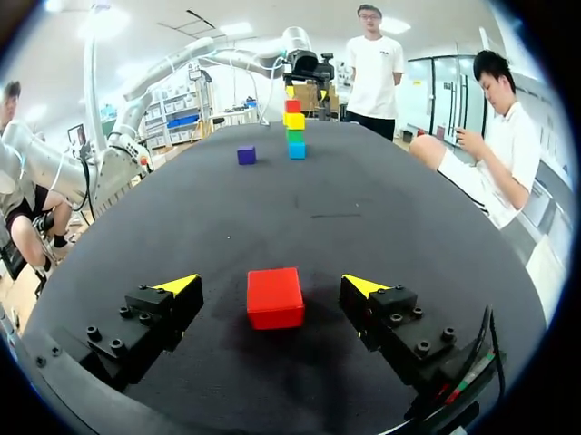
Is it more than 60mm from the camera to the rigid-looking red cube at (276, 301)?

yep

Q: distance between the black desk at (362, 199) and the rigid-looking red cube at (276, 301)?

around 191mm

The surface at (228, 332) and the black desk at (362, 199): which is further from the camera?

the black desk at (362, 199)

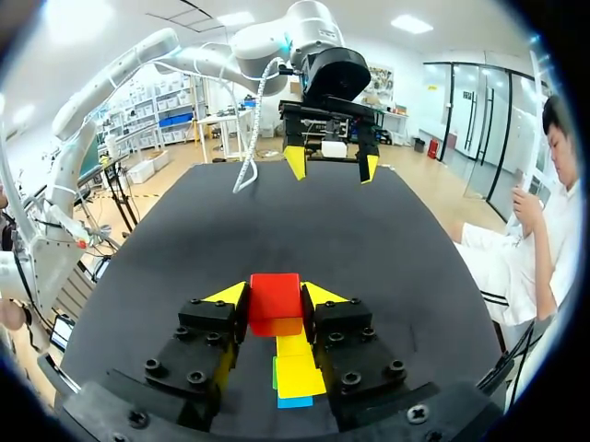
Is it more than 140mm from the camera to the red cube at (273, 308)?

nope

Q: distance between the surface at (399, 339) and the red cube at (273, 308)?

around 192mm

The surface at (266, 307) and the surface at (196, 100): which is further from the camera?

the surface at (196, 100)

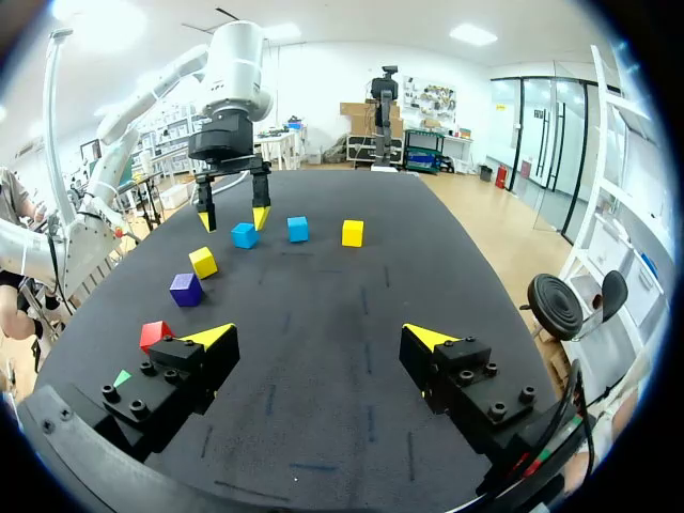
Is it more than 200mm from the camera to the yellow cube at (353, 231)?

yep

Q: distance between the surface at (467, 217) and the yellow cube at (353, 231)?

around 2385mm

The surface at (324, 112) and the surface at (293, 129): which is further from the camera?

the surface at (324, 112)

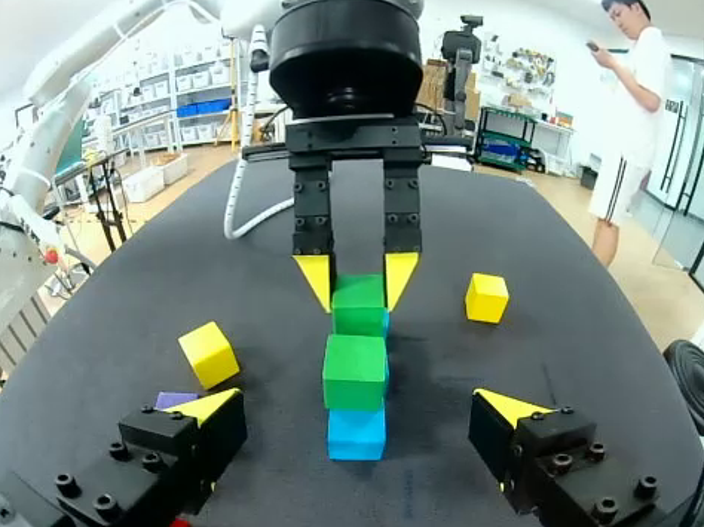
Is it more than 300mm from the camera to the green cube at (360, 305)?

nope

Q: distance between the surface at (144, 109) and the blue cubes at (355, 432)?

around 5645mm

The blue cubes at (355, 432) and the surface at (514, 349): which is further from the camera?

the surface at (514, 349)

